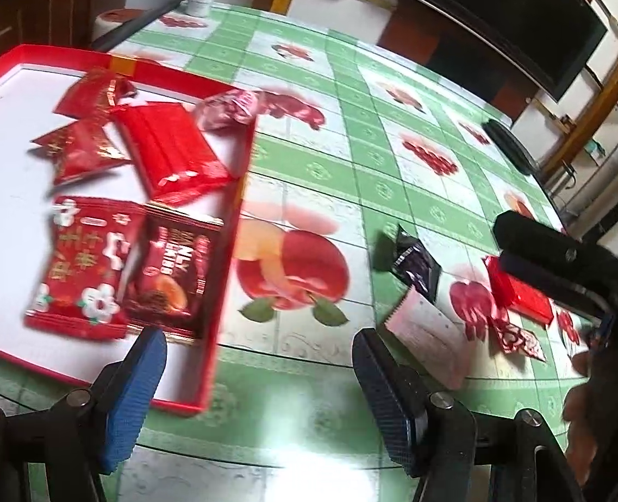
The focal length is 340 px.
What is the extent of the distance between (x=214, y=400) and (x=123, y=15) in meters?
1.40

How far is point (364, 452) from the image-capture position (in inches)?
6.42

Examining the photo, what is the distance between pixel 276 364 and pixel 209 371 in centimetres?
5.1

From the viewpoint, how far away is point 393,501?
0.491ft

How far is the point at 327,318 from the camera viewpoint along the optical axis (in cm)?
20.6

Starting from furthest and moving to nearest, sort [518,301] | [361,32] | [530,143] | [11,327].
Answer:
1. [530,143]
2. [361,32]
3. [518,301]
4. [11,327]

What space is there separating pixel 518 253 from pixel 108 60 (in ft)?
1.12

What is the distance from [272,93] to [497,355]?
1.158 ft

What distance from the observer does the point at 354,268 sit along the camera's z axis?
240mm

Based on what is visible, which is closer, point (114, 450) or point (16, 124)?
point (114, 450)

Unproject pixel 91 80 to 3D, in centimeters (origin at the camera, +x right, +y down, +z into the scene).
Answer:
(-17.5, -14.5, 20.9)

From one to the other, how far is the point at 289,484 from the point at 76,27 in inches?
60.77

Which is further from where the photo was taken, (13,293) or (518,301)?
(518,301)

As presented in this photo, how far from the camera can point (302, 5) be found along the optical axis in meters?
1.27

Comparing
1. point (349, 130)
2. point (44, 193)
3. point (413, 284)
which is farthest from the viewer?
point (349, 130)

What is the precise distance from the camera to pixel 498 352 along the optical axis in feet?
0.83

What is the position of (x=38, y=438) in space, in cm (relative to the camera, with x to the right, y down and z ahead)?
(-6.4, 4.7, 5.2)

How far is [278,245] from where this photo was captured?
0.735 ft

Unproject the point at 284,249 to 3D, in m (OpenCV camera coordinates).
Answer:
(-0.016, -0.001, 0.225)

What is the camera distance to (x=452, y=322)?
9.69 inches

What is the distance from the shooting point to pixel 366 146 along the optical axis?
35.3 centimetres

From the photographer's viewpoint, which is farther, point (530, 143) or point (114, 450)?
point (530, 143)

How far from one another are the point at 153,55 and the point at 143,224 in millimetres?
284
